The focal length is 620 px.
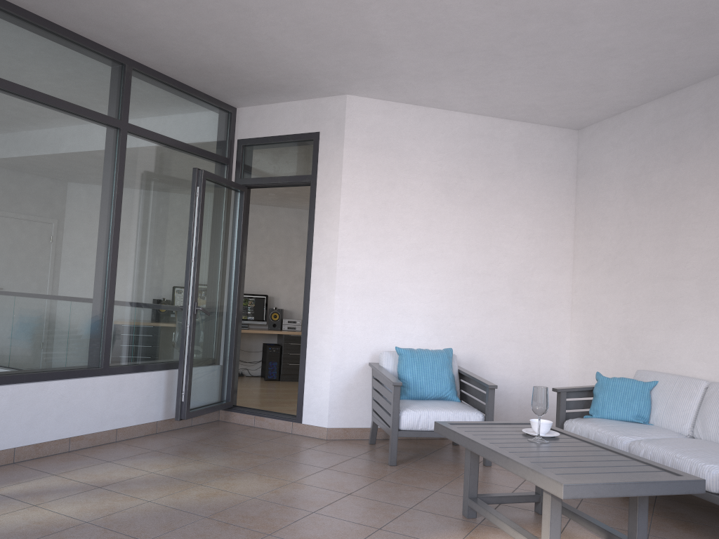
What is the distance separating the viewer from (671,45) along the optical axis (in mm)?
3993

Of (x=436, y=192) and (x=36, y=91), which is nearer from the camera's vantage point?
(x=36, y=91)

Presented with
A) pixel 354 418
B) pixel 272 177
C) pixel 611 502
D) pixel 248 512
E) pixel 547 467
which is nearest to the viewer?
pixel 547 467

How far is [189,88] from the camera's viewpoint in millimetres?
5293

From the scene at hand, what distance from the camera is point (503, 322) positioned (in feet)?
18.5

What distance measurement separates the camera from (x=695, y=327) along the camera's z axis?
4.45m

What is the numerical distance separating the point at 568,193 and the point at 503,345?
5.19 ft

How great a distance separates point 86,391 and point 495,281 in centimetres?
348

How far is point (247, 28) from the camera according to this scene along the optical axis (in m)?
4.09

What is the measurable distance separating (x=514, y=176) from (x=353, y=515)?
353 cm

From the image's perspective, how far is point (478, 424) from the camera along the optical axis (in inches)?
145

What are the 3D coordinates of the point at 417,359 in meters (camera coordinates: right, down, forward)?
(0.46, 0.71, 4.93)

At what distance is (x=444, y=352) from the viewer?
5030 millimetres

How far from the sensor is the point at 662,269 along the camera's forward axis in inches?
189

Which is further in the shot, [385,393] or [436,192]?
[436,192]

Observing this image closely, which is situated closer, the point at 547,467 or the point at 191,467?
the point at 547,467

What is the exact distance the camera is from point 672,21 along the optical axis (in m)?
3.66

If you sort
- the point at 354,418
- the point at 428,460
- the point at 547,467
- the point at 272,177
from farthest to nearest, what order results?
the point at 272,177
the point at 354,418
the point at 428,460
the point at 547,467

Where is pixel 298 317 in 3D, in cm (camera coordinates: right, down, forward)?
(-99, 77, 1000)

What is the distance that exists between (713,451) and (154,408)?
3930 mm

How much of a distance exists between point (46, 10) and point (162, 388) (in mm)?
2864

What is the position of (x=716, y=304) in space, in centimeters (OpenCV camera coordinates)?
(246, 24, 429)

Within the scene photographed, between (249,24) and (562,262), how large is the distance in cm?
352
